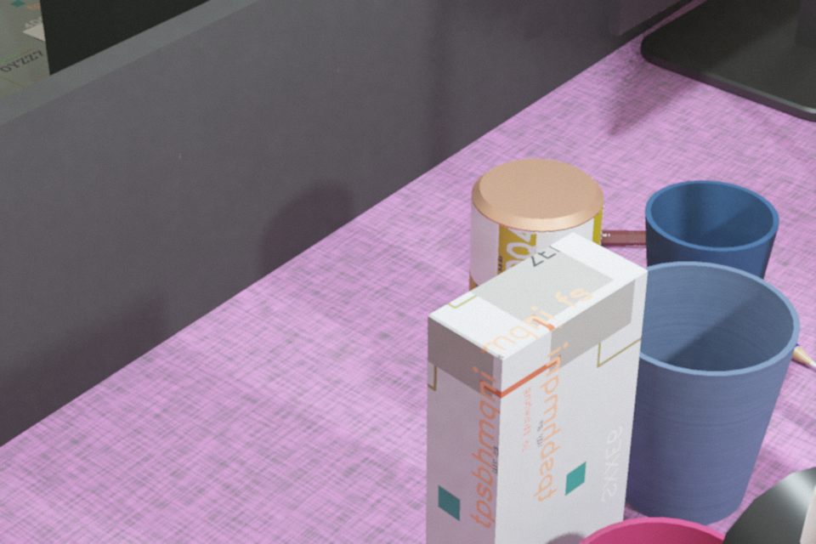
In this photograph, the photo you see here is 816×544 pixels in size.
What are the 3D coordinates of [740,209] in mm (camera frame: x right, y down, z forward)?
(176, -33, 865)

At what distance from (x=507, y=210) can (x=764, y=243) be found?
0.13m

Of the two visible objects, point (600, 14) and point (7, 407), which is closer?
point (7, 407)

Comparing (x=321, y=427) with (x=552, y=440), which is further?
(x=321, y=427)

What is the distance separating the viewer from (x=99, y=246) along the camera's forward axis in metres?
0.84

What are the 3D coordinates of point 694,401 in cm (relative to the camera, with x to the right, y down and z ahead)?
(12.8, 5.8, 73.2)

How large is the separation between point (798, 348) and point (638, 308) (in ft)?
0.84

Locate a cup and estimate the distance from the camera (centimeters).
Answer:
[701, 410], 73.5 centimeters

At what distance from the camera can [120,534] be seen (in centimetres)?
78.4

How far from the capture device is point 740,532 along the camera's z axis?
0.53 m

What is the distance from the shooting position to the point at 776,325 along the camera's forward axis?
0.77 m

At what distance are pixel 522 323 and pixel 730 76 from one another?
57.8cm

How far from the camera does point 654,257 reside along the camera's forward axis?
0.84 meters

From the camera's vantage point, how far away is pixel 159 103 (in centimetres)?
83.9

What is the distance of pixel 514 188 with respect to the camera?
0.81 m

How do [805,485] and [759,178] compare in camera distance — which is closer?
[805,485]

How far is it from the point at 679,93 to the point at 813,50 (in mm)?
113

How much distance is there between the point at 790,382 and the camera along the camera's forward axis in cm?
88.2
